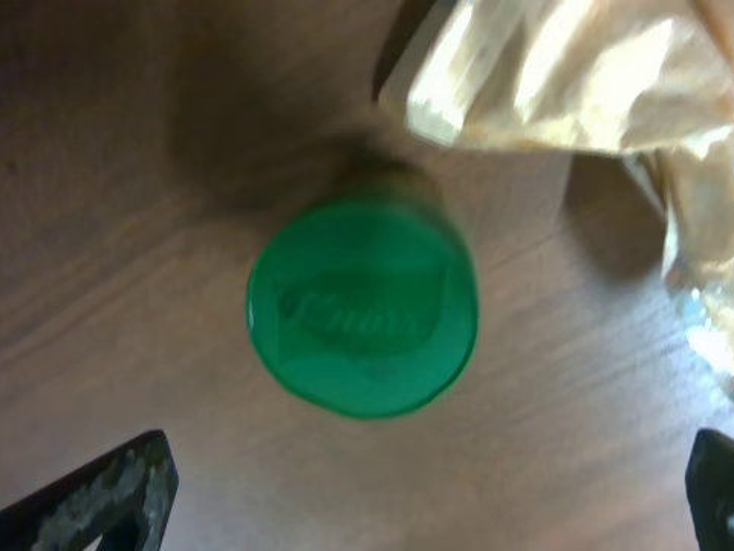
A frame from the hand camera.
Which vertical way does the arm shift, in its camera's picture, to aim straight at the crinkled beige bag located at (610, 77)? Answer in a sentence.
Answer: In image space, the end effector points at the crinkled beige bag after moving up.
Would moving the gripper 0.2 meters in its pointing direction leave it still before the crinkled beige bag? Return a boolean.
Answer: False
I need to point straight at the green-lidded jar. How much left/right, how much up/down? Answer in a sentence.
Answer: The lateral and vertical move bringing the gripper in line with the green-lidded jar is 0.020 meters left and 0.006 meters up.
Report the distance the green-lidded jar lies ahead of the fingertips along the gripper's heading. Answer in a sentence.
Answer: Counting only the direction the gripper points, the green-lidded jar is ahead of the jaw tips by 0.049 meters.
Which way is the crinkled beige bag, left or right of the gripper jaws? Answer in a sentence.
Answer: Relative to my fingers, the crinkled beige bag is on my right.
